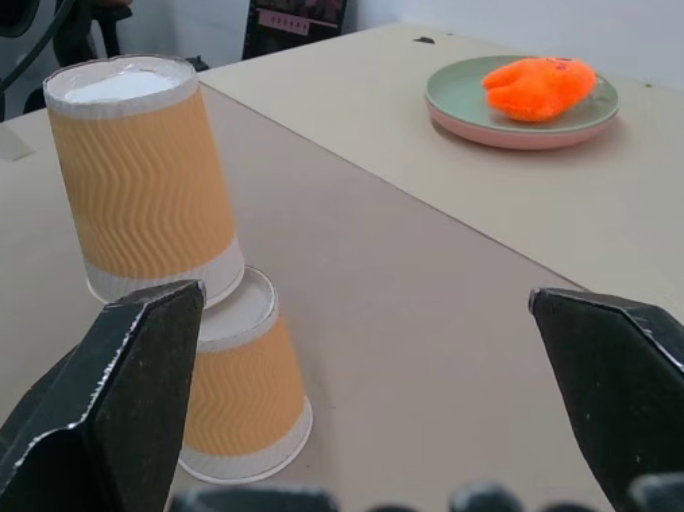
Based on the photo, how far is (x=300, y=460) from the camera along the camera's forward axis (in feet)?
0.848

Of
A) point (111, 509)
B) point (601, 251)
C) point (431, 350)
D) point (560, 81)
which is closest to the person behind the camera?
point (111, 509)

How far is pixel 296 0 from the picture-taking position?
1.114 meters

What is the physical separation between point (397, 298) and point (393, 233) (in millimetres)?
77

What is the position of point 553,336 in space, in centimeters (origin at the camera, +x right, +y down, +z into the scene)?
(3.8, 1.4, 9.6)

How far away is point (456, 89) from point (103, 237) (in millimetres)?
513

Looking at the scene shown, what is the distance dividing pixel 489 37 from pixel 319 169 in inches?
17.63

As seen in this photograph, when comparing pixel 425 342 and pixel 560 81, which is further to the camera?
pixel 560 81

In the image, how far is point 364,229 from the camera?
1.392 ft

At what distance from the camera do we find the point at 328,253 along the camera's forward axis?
39.9 centimetres

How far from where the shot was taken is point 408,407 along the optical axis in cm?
28.4

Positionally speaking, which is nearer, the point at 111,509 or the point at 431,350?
the point at 111,509

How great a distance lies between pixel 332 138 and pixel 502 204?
20.3cm

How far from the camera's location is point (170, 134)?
17.4cm

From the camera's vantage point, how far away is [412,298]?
35.6 centimetres

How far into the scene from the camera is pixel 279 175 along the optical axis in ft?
1.644

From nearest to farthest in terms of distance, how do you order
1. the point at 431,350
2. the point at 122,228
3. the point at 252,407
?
the point at 122,228
the point at 252,407
the point at 431,350

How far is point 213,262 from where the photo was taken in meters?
0.204

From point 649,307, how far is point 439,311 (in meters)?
0.271

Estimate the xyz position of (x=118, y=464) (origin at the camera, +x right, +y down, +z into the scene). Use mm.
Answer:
(-26, 25, 61)

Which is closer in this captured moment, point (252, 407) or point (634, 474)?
point (634, 474)

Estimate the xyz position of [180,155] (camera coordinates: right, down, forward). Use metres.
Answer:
(-0.055, -0.034, 0.179)

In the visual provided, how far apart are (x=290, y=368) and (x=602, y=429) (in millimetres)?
172
